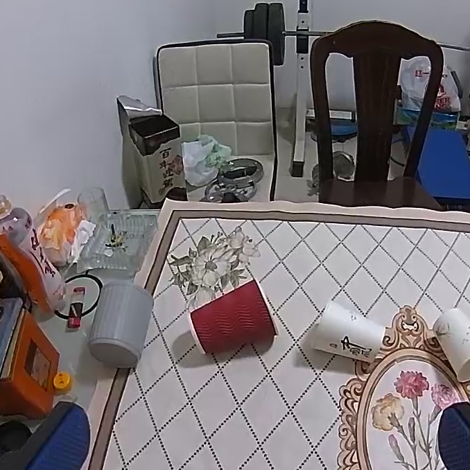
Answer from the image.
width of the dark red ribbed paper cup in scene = 7.2 cm
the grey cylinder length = 12.9 cm
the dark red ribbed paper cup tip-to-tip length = 10.9 cm
